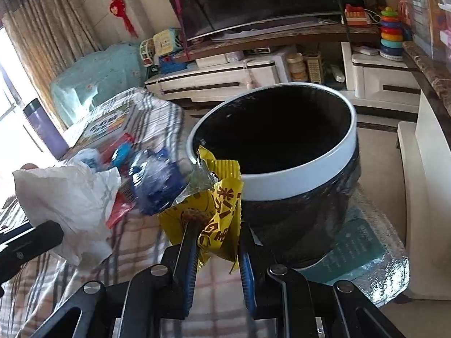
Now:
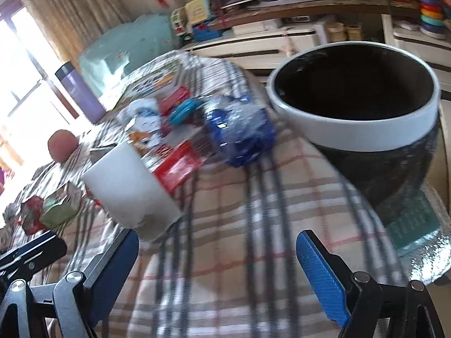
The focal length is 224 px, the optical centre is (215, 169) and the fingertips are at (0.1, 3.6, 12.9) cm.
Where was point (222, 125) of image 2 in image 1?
[136, 181]
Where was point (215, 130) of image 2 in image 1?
[133, 184]
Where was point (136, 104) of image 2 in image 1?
[80, 155]
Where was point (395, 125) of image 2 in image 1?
[297, 172]
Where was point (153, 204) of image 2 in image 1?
[90, 241]
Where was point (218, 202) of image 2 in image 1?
[137, 242]
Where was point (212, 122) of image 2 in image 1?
[132, 176]
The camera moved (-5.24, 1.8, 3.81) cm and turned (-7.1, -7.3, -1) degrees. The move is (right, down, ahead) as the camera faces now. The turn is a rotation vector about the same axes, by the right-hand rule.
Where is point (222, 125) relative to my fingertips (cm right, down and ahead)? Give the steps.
Same point in image 1: (136, 181)
Lens distortion: too large to triangulate
Depth: about 17.2 cm
Right of the camera = (x - centre x) * depth / focal length = (222 - 215) * 17.2 / 224 = 0.5 cm
Down from the camera = (y - centre y) * depth / focal length = (125 - 169) * 17.2 / 224 = -3.4 cm
Offset = (right, down, depth) - fingertips = (0.5, -3.4, 17.2) - (0.1, 3.6, 12.9) = (0.4, -7.0, 4.3) cm
Between the fingers? no
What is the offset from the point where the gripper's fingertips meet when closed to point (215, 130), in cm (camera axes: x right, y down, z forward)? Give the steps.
Same point in image 1: (133, 184)
Lens distortion: too large to triangulate
Depth: about 18.0 cm
Right of the camera = (x - centre x) * depth / focal length = (215 - 215) * 18.0 / 224 = 0.0 cm
Down from the camera = (y - centre y) * depth / focal length = (130 - 169) * 18.0 / 224 = -3.1 cm
Offset = (right, down, depth) - fingertips = (0.0, -3.1, 18.0) - (0.1, 3.6, 12.9) = (-0.1, -6.7, 5.1) cm
Between the fingers? no
